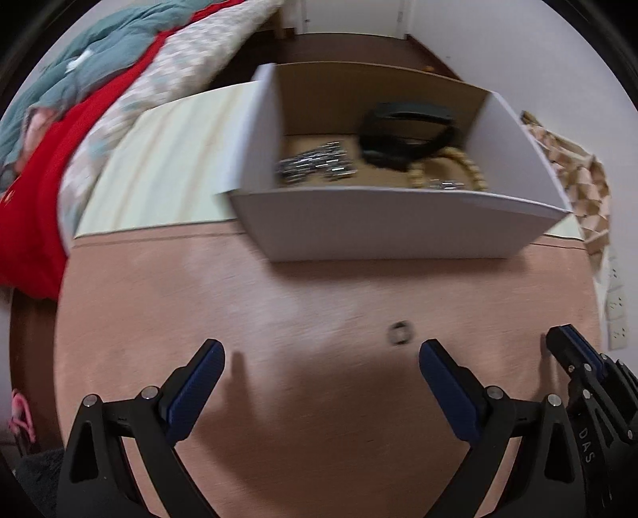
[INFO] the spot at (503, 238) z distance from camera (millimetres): 117
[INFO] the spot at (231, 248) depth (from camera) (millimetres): 154
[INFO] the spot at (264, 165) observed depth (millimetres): 128
